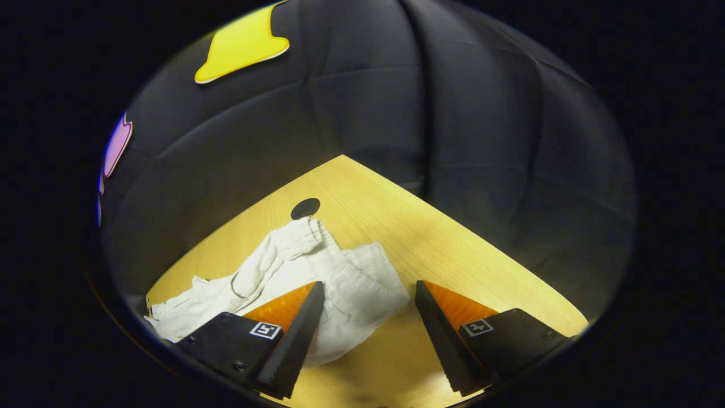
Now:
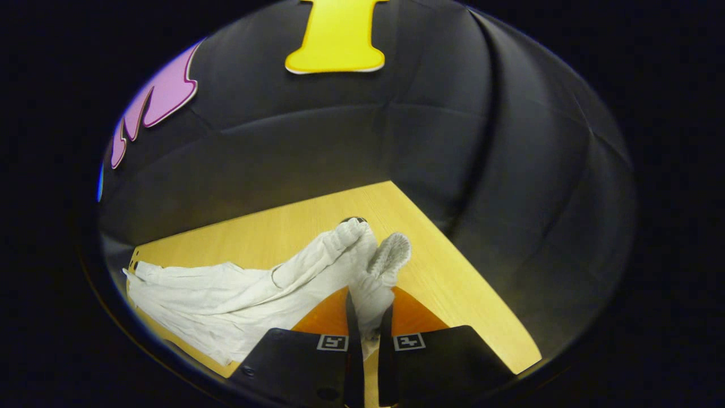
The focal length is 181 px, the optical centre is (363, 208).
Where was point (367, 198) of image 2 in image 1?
[320, 179]
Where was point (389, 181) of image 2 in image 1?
[341, 155]
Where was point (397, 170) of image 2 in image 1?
[345, 142]
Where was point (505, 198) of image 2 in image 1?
[471, 140]
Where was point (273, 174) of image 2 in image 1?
[220, 182]
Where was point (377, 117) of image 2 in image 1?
[300, 94]
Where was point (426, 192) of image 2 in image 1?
[384, 158]
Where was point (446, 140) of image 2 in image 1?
[385, 98]
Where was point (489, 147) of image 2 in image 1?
[434, 94]
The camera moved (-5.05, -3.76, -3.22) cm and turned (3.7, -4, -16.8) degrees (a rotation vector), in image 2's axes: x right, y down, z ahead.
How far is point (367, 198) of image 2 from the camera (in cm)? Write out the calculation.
In image 1: (320, 179)
Lens distortion: small
Without the rotation = (320, 179) rotated by (-3.7, 4, 16.8) degrees = (342, 182)
Disparity in x = 342 - 367 = -25 px
Pixels from centre = 342 - 363 = -21 px
Depth = (focal length · move right - pixels from centre · move ahead) / disparity = (181 · (-5.05) - (-21) · (-3.22)) / (-25) = (-914.05 - 67.62) / (-25) = -981.67 / (-25) = 39.3 cm
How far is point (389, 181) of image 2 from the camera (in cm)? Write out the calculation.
In image 1: (341, 155)
Lens distortion: too large to triangulate
Estimated depth ≈ 43.6 cm
